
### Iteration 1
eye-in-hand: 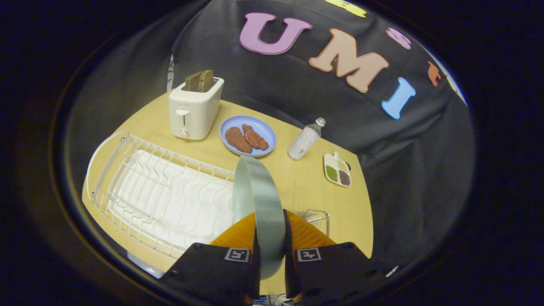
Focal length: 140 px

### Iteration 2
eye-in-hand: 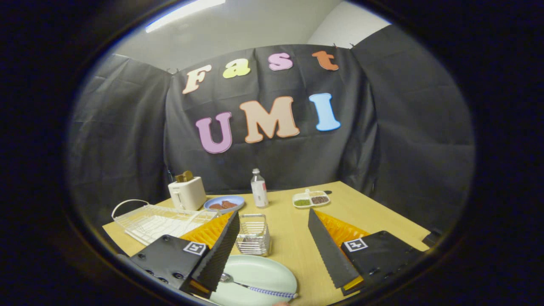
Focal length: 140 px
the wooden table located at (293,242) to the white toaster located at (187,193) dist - 0.502 m.
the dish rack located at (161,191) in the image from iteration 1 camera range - 0.234 m.
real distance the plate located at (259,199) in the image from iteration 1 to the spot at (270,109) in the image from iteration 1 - 0.695 m.
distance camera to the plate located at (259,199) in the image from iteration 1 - 0.111 m.
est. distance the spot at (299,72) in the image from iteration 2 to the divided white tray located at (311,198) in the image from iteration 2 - 0.971 m.
